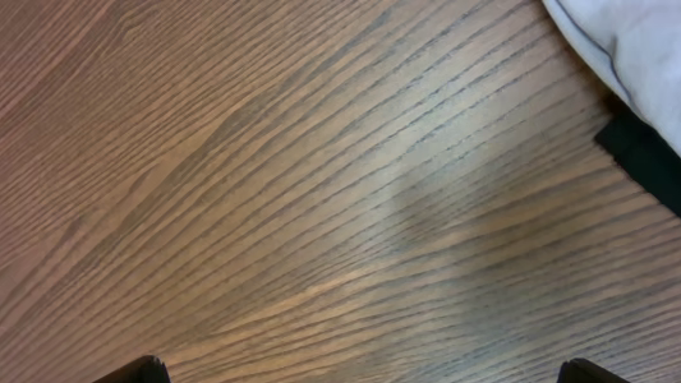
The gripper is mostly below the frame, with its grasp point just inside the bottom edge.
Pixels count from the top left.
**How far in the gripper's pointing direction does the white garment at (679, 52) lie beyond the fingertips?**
9.8 centimeters more.

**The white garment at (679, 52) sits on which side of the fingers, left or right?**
Hmm, right.

